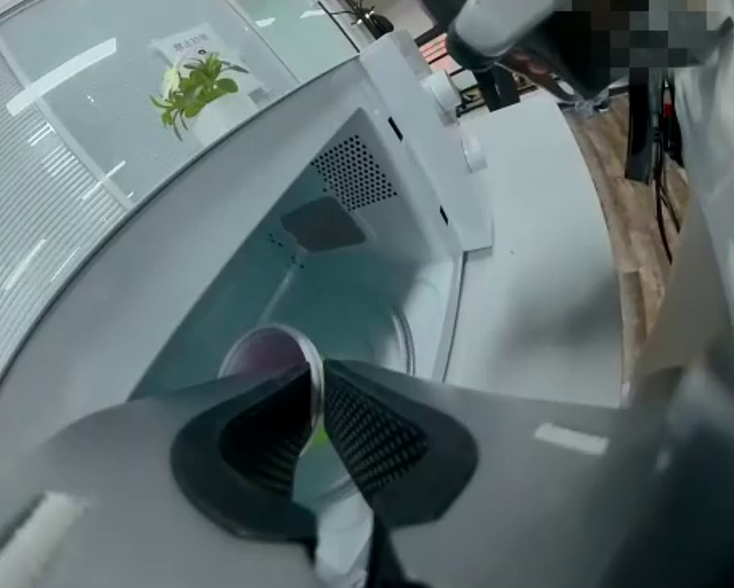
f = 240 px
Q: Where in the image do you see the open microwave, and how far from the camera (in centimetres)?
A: (x=339, y=177), 21.0 centimetres
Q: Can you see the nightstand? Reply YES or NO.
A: NO.
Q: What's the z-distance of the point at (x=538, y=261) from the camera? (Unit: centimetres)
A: The depth is 25.0 centimetres.
